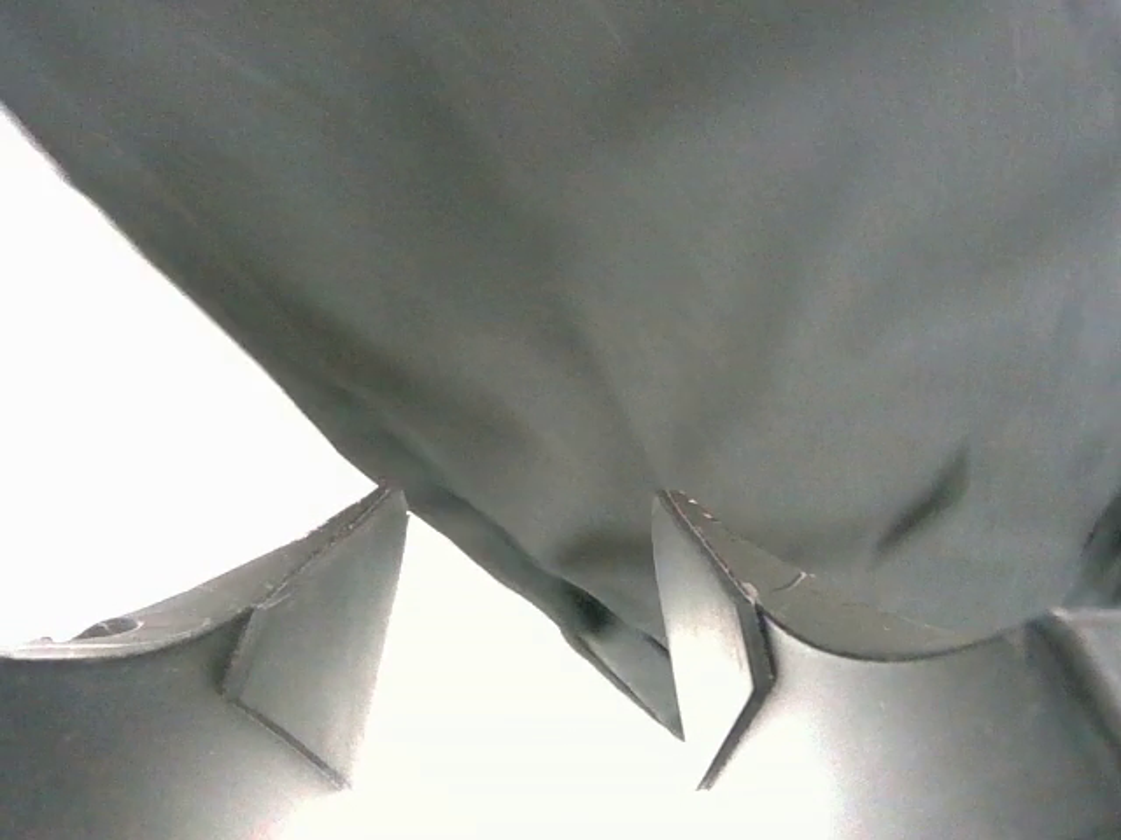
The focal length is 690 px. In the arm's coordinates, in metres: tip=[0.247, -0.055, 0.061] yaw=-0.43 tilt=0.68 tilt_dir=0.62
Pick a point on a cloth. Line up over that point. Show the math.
Cloth: at (701, 263)
Going straight down, the gripper lands at: (475, 431)
Gap right in the image: about 0.072 m
Gap up in the image: about 0.045 m
Image right, in the arm's axes = (cos(yaw), sin(yaw)) = (cos(-0.43), sin(-0.43)) = (0.909, -0.417)
Image up, in the arm's axes = (-sin(yaw), cos(yaw)) = (0.417, 0.909)
Move = gap right * image right + gap up * image up = 0.072 * (0.909, -0.417) + 0.045 * (0.417, 0.909) = (0.084, 0.011) m
New position = tip + move = (0.247, -0.055) + (0.084, 0.011) = (0.331, -0.044) m
Distance to move = sqrt(0.084^2 + 0.011^2) = 0.085 m
Lined up already (within 0.02 m)? 0.085 >= 0.02, so no
